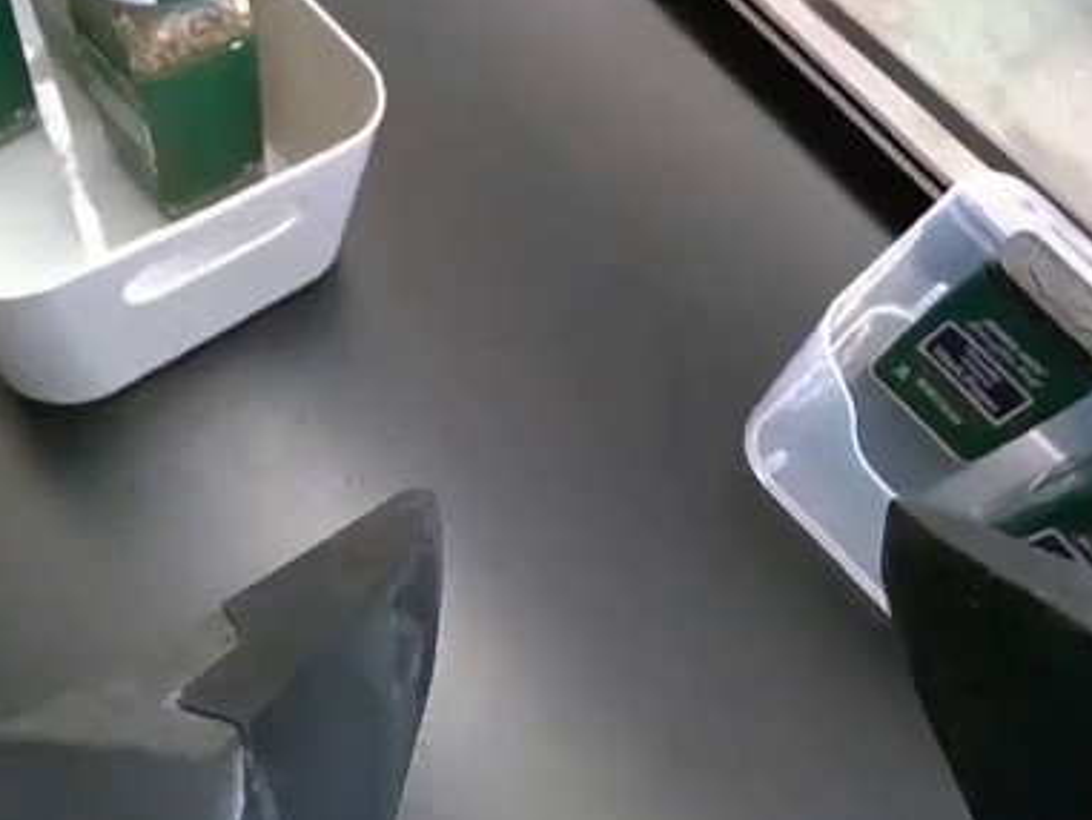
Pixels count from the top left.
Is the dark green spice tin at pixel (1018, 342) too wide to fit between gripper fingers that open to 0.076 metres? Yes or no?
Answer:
no
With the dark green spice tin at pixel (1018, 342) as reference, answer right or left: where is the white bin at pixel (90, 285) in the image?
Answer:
left
